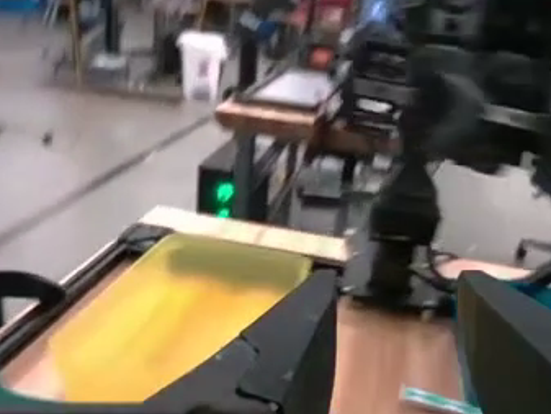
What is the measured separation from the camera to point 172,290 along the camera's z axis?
0.691 metres

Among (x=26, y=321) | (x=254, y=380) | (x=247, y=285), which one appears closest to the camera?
(x=254, y=380)

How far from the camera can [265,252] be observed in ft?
2.387

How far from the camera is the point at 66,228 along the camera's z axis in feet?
9.060

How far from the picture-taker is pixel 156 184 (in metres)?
3.391

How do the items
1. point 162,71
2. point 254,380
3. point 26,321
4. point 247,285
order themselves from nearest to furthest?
point 254,380, point 26,321, point 247,285, point 162,71

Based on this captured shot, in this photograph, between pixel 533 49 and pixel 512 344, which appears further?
pixel 533 49

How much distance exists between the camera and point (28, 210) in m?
2.905

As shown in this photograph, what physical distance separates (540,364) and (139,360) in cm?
52.4

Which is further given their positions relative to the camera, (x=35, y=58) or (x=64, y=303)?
(x=35, y=58)

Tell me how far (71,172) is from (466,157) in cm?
340.8

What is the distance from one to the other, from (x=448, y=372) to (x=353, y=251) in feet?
0.858

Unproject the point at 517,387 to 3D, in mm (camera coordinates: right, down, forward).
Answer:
(36, 27, 74)

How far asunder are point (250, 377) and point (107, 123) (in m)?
4.677

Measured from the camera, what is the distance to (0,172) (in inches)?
131.72

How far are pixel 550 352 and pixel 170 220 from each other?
82.3 centimetres

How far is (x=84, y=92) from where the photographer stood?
5315 millimetres

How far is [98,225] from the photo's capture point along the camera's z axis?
2.805m

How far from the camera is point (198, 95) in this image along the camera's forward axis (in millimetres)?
5259

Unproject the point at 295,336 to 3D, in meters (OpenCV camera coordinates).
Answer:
(0.003, 0.018, 0.074)

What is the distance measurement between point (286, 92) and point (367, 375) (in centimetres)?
159.9

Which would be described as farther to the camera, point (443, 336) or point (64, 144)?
point (64, 144)

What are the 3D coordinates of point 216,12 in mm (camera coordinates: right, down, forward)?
(-531, -1832, 5092)
